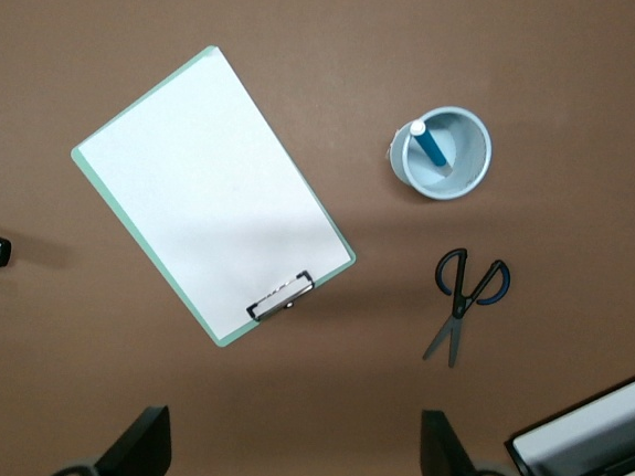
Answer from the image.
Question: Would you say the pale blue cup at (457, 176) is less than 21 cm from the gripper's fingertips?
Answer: no

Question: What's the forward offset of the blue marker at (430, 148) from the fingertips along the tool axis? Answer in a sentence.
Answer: The along-axis distance from the fingertips to the blue marker at (430, 148) works out to 30.0 cm.

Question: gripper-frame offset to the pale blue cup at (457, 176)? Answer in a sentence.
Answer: The fingertips will meet the pale blue cup at (457, 176) after a gripper-frame move of 16.5 cm to the right, 12.3 cm up and 34.3 cm forward.

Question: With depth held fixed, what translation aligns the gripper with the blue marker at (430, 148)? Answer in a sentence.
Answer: Aligning the claw with the blue marker at (430, 148) in the tool frame takes 12.1 cm to the right and 14.8 cm up.

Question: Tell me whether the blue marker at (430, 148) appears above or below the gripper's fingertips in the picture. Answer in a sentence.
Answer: The blue marker at (430, 148) appears above the gripper's fingertips in the picture.

